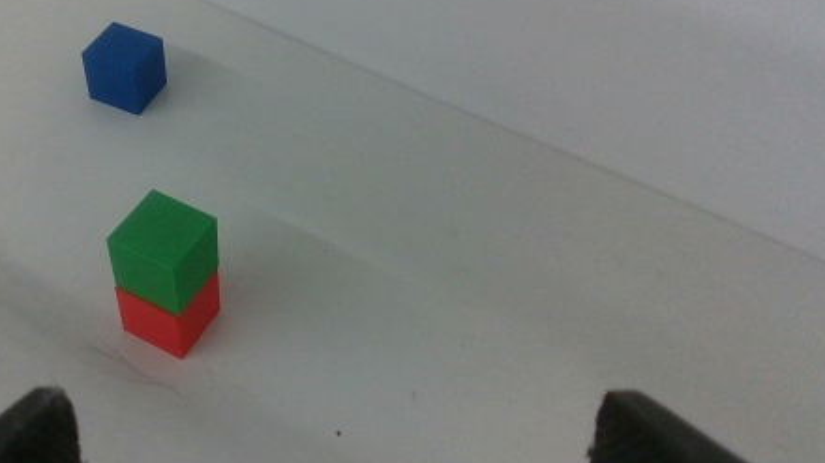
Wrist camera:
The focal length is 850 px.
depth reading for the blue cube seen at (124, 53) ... 28.0 inches
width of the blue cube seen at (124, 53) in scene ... 2.9 inches
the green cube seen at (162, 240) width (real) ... 2.8 inches
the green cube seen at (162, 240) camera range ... 20.6 inches
